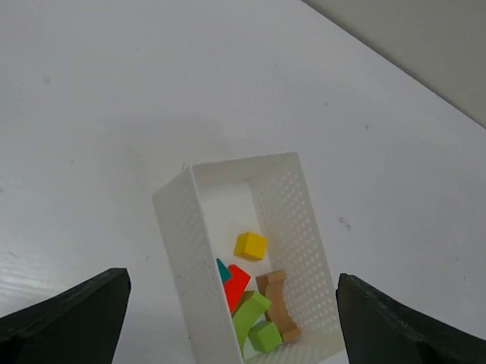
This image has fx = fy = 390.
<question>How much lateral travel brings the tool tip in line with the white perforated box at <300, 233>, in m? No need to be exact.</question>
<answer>0.06 right</answer>
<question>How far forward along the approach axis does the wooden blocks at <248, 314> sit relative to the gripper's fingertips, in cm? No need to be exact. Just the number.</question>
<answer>12</answer>
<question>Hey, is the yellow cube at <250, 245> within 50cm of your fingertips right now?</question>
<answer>Yes</answer>
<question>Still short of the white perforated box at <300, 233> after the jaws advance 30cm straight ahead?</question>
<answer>No</answer>
